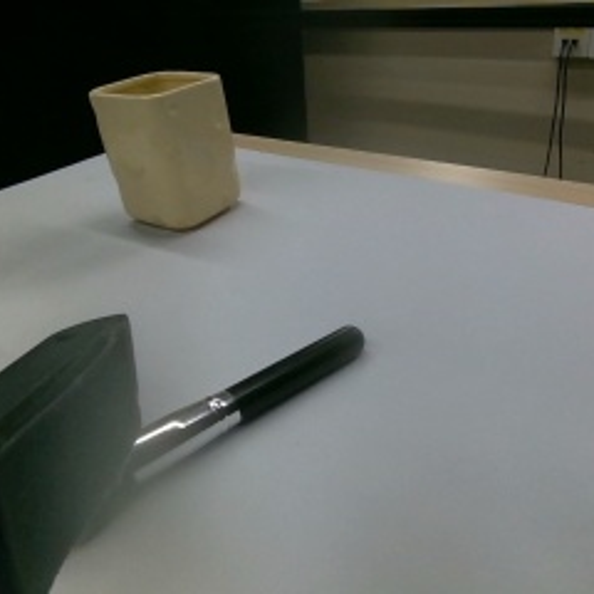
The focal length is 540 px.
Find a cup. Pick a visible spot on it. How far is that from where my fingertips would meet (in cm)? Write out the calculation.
Where the fingertips would meet: pixel (390, 327), depth ~ 11.2 cm
Cup: pixel (162, 115), depth ~ 38.4 cm
Forward = object depth - fingertip depth = 38.4 - 11.2 = 27.2 cm
Right of the fingertips ~ -14.2 cm
Down from the fingertips ~ -13.6 cm
Straight-line distance = sqrt(forward**2 + right**2 + down**2) = sqrt(27.2**2 + (-14.2)**2 + (-13.6)**2) = 33.6 cm
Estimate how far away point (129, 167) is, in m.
0.418
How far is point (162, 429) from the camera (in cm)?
22.6
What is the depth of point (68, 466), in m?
0.070
